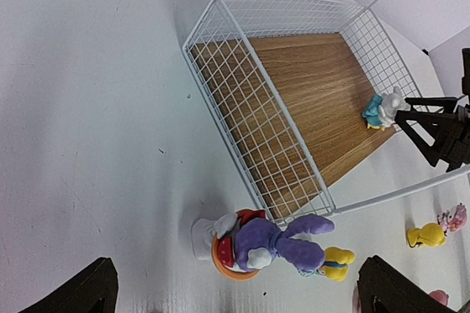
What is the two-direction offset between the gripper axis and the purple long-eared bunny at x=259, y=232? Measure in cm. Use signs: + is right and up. 1.3, -4.2
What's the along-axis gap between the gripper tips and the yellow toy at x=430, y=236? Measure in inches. 6.8
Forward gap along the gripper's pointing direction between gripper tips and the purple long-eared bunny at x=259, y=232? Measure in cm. 6.5
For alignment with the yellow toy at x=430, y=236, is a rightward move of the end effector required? Yes.
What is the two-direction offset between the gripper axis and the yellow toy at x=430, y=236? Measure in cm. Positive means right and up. 27.6, -19.0
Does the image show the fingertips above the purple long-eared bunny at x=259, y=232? No.
